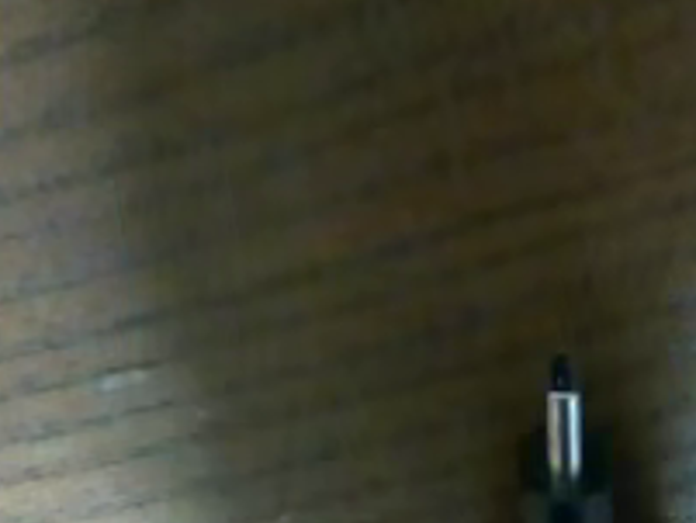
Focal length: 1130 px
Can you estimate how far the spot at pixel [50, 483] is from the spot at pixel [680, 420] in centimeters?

5.3 centimetres.

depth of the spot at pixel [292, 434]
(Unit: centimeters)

9.1 centimetres.

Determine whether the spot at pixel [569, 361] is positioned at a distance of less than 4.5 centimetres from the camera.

No.

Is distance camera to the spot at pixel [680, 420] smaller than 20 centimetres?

Yes.

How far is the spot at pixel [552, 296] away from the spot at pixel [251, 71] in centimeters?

2.7 centimetres.

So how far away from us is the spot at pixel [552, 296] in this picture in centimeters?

8.1 centimetres.

